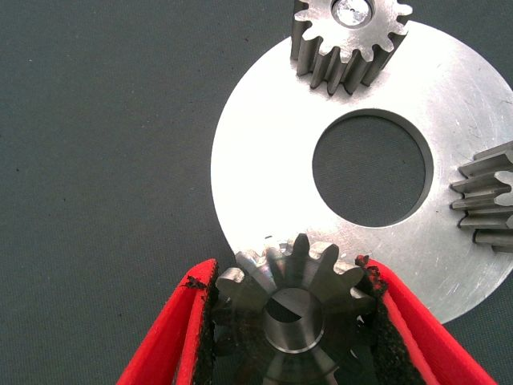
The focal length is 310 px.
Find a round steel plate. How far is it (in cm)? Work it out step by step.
Location: (264, 145)
Edge pixels: (346, 254), (423, 25)
Size in the image = sqrt((423 - 346)^2 + (254 - 25)^2) = 242 px
Physical size: about 10.9 cm
Depth = focal length * physical size / size in the image = 310 * 10.9 / 242 = 14.0 cm
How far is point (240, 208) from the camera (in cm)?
13.0
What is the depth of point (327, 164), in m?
0.138
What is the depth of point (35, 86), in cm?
14.1
